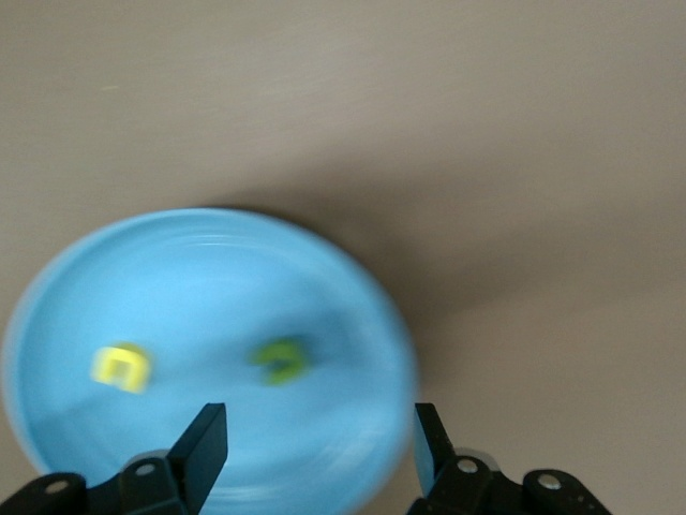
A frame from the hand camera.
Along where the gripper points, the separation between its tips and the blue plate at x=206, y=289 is 5 cm.
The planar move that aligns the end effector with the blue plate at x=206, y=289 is 6 cm left and 4 cm up.
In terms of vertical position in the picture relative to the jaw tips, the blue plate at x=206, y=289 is further up.
